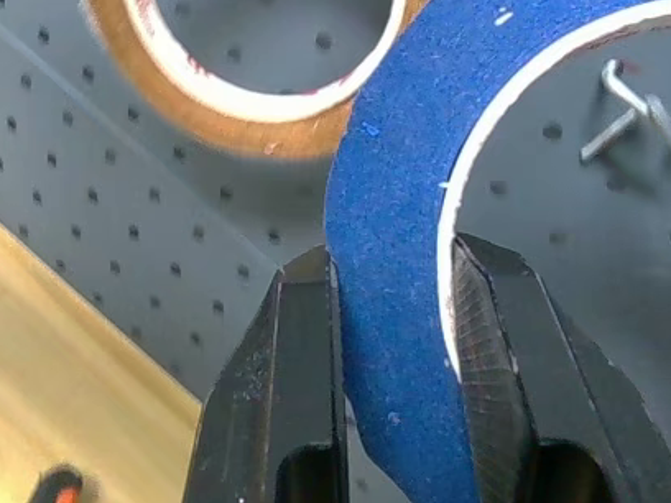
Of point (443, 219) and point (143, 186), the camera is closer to point (443, 219).
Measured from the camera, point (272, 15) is 20 centimetres away.
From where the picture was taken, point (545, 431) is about 6 centimetres away.
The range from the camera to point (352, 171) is 9 centimetres.
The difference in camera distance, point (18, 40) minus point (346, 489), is 20 centimetres.
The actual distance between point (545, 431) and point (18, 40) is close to 27 centimetres.
